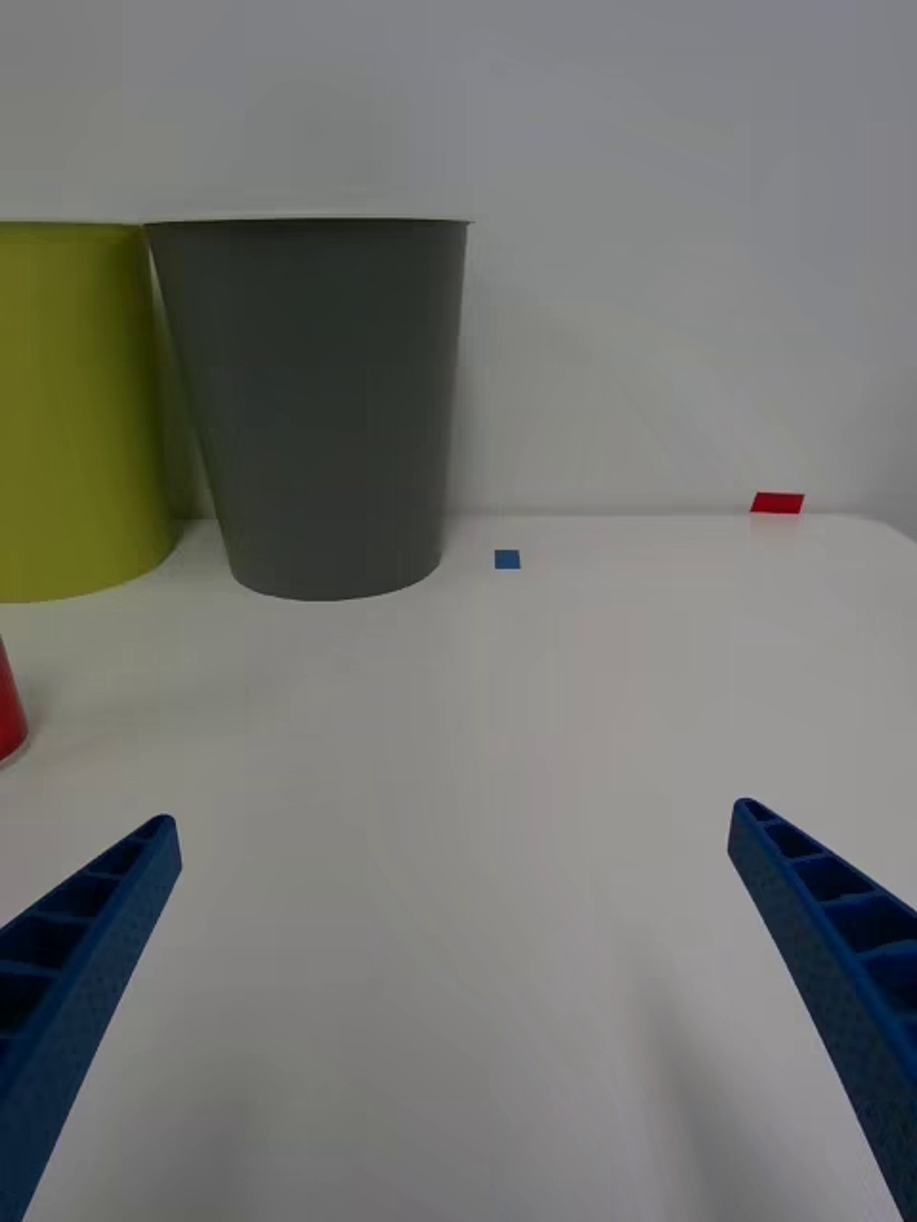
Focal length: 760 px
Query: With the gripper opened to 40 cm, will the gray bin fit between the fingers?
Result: yep
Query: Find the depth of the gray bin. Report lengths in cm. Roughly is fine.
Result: Looks like 43 cm.
